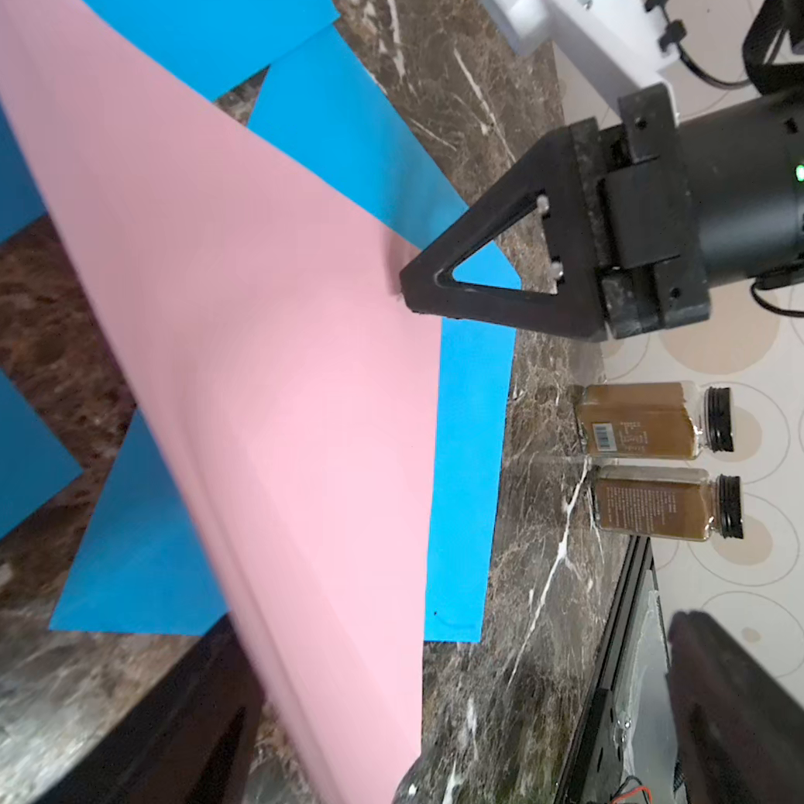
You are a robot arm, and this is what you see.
**Question:** from the fingertips, is the pink paper seen at (277,355) under 7 centimetres away
**Answer:** no

